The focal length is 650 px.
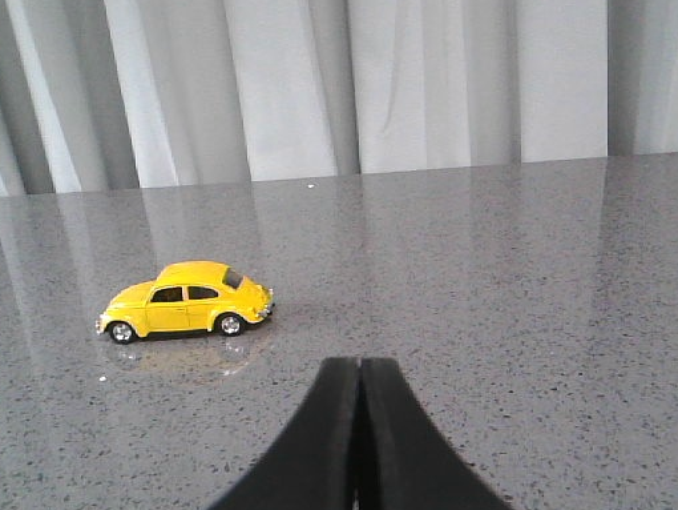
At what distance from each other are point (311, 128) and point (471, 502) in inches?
27.60

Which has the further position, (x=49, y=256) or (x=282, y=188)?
(x=282, y=188)

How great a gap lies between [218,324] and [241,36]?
411mm

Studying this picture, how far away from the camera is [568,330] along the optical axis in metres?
0.387

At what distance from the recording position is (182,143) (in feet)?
2.541

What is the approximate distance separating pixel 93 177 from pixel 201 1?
0.247 metres

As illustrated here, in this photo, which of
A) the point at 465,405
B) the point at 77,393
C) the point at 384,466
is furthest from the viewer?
the point at 77,393

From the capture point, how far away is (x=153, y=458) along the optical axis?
312 millimetres

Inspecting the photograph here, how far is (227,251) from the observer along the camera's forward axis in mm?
562

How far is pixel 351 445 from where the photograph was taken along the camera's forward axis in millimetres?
89

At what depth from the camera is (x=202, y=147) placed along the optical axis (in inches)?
30.83

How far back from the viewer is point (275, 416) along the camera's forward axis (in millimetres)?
335

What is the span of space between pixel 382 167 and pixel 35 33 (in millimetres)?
403

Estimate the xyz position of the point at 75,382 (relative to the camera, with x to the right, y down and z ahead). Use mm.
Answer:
(-151, 73, 384)

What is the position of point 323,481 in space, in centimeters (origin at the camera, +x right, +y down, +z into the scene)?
(-0.2, 2.6, 7.5)

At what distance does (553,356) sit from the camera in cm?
36.2

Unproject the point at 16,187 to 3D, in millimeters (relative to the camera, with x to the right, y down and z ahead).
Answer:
(-386, -82, 803)

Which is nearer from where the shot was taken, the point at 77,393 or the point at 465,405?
the point at 465,405

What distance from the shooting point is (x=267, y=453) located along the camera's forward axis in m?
0.082

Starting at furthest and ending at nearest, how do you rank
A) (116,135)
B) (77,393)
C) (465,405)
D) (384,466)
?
(116,135)
(77,393)
(465,405)
(384,466)

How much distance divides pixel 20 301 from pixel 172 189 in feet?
0.953

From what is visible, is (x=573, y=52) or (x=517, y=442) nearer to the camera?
(x=517, y=442)

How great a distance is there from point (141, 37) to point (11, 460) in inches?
20.55
